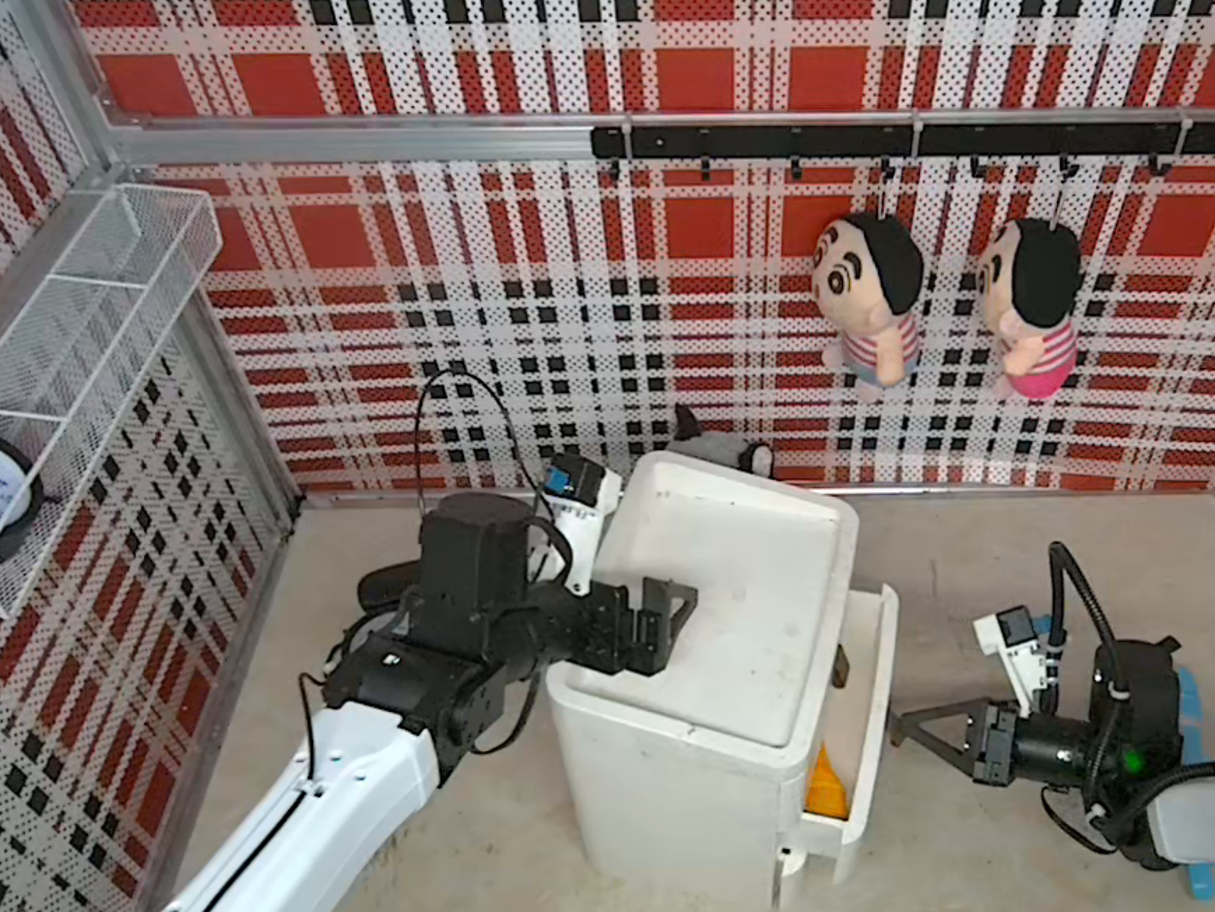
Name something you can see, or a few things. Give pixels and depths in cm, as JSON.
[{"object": "white three-drawer cabinet", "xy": [708, 771], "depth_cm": 73.3}, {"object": "black hook rail", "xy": [797, 141], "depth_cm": 90.5}, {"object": "grey plush toy", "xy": [751, 453], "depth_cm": 97.4}, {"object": "boy doll pink shirt", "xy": [1033, 272], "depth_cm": 94.9}, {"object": "boy doll striped shirt", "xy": [868, 269], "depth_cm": 92.9}]
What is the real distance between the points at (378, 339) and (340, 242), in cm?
12.1
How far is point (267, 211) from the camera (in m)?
0.987
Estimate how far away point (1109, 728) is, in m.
0.770
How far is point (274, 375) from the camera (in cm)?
113.4
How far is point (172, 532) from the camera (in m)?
1.053
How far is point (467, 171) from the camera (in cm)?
96.1
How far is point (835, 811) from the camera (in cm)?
81.8
